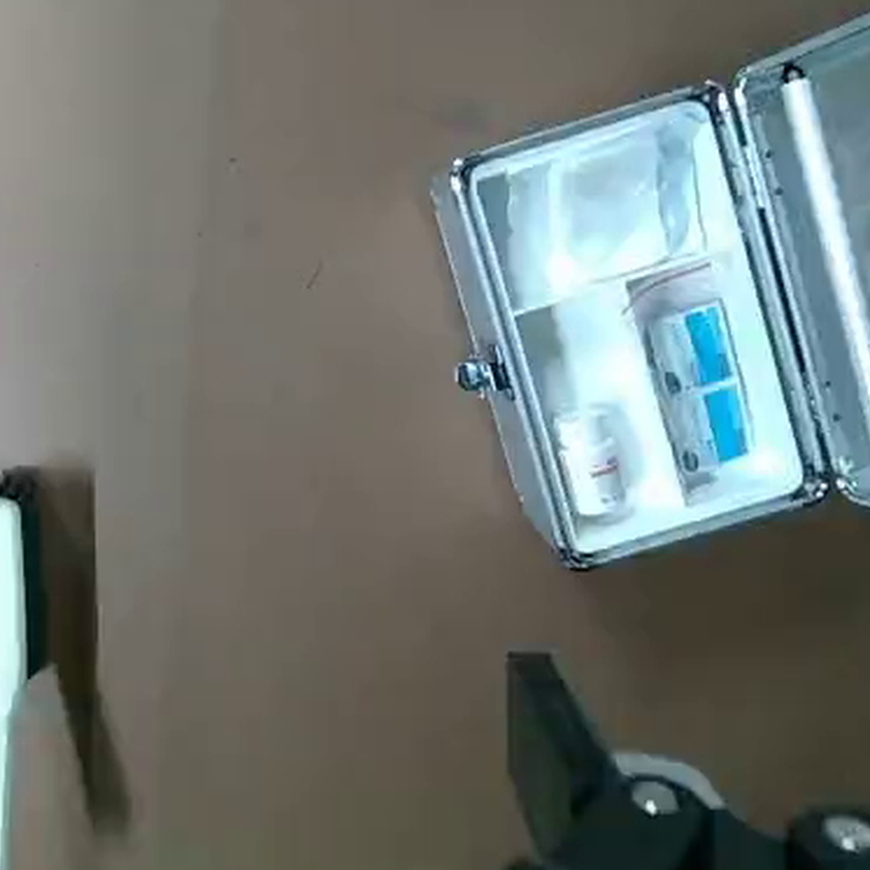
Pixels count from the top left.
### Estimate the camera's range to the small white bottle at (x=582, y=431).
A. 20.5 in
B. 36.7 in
A

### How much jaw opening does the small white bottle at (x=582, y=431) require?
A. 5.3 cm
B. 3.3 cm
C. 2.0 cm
B

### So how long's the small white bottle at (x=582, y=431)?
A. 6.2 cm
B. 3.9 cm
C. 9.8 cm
A

